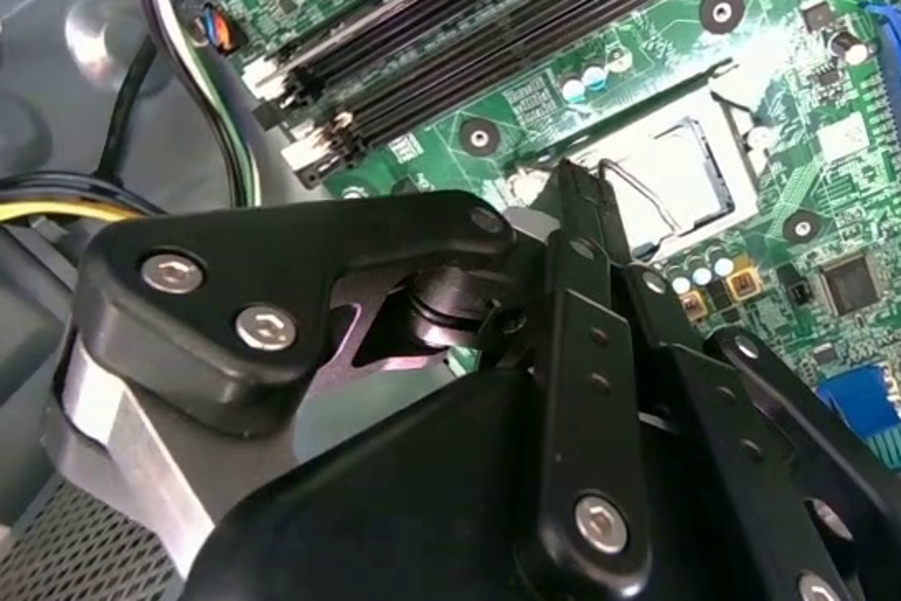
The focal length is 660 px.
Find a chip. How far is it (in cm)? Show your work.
Position in the image: (852, 288)
Edge pixels: (829, 292), (873, 278)
Size in the image = √((873 − 829)² + (292 − 278)²) = 46 px
Physical size ≈ 1.5 cm
Distance from the camera = focal length × physical size / size in the image = 660 × 1.5 / 46 = 21.5 cm
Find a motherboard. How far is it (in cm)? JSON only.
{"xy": [710, 28], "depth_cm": 17.8}
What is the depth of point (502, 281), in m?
0.113
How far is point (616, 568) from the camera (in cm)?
6.1
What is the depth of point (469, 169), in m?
0.198
